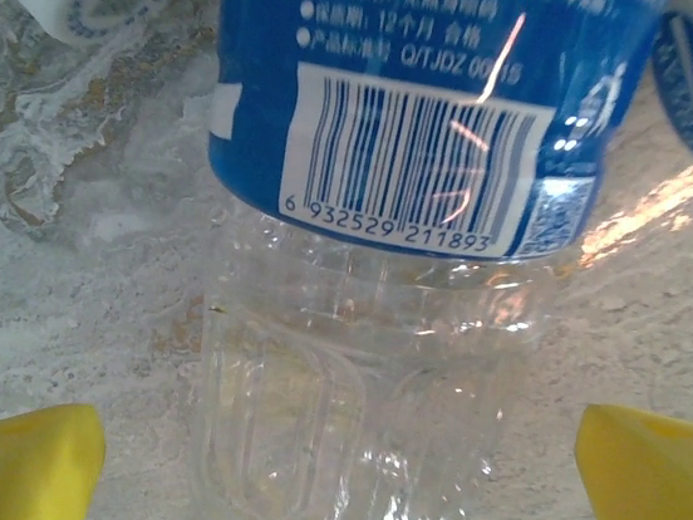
[INFO] the blue label at 426,122 ↔ the surface at 544,256 distance: 2.7 cm
[INFO] sensor-to-blue label at 426,122 distance: 5.4 cm
[INFO] the surface at 497,480 depth: 15.1 cm
[INFO] the surface at 497,480 / the surface at 599,158 distance: 11.9 cm
[INFO] the surface at 544,256 vs the surface at 245,430 nearer camera: the surface at 544,256
[INFO] the surface at 482,190 → the surface at 161,477 length: 16.6 cm
